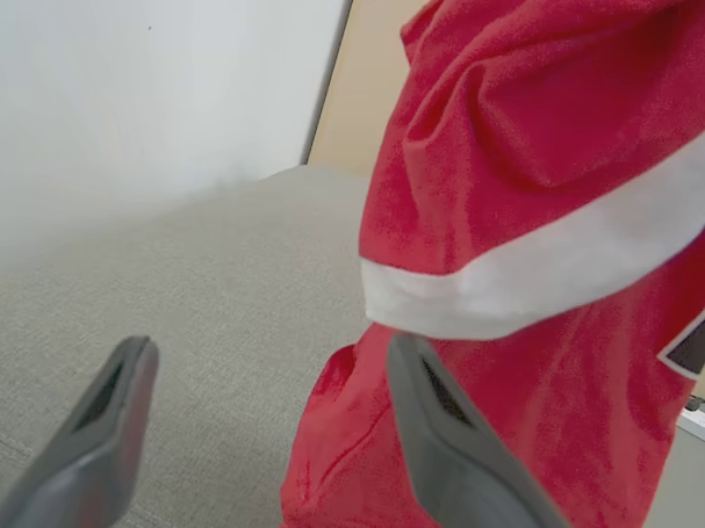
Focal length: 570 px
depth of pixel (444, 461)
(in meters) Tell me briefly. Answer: Along the camera's viewing axis, pixel (444, 461) is 0.083 m out.
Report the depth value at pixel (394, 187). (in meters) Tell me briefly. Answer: Pixel (394, 187) appears at a camera distance of 0.196 m.
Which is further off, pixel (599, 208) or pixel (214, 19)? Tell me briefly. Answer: Seen from the camera, of pixel (599, 208) and pixel (214, 19) the further one is pixel (214, 19).
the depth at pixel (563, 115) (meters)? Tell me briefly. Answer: The distance between the lens and pixel (563, 115) is 0.167 m.
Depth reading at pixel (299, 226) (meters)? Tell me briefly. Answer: Pixel (299, 226) has a depth from the camera of 0.734 m.
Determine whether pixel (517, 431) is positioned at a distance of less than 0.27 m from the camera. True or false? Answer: True
